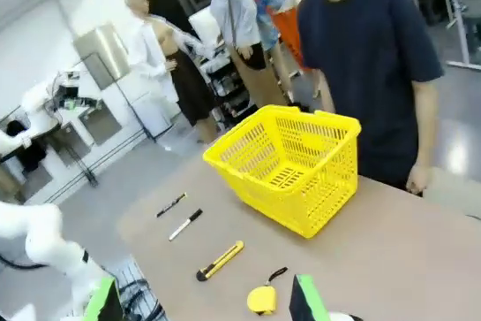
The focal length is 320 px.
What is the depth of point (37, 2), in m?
3.306
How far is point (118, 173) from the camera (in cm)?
415.3
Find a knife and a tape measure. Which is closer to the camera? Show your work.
Knife: pixel (220, 261), depth ≈ 78.2 cm
Tape measure: pixel (262, 299), depth ≈ 61.6 cm
Compare the depths: 61.6 < 78.2
Answer: tape measure
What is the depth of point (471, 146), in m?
1.610
